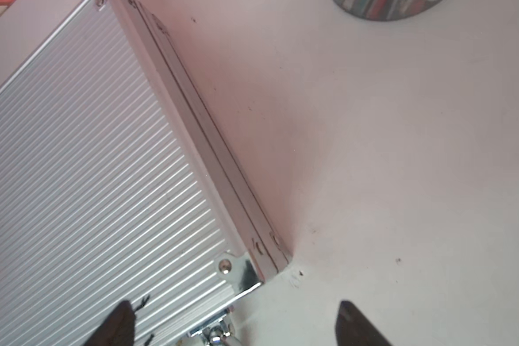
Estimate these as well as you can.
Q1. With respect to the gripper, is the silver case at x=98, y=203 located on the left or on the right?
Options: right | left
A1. left

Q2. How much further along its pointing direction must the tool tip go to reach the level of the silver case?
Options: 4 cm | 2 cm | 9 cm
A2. 9 cm

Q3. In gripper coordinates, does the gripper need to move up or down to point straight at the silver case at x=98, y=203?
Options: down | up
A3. down

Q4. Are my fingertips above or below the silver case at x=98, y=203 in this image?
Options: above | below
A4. below

